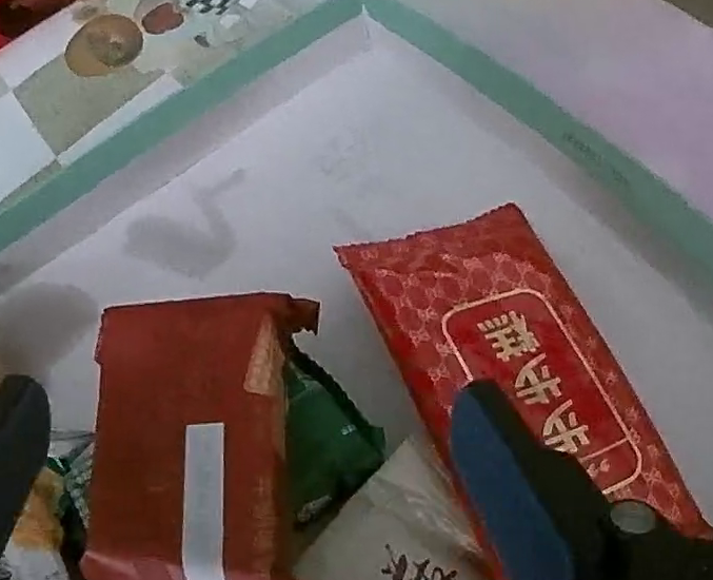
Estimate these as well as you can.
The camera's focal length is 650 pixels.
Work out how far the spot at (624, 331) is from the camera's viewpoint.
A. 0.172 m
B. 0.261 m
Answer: A
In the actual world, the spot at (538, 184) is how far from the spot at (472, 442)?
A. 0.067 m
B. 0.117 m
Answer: B
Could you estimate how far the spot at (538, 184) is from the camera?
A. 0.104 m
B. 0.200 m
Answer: B
